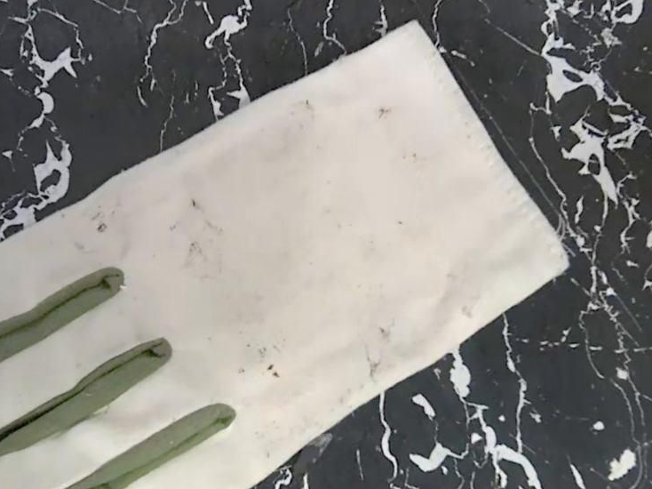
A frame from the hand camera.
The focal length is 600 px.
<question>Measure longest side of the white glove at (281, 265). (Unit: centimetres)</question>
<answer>23.1 cm</answer>
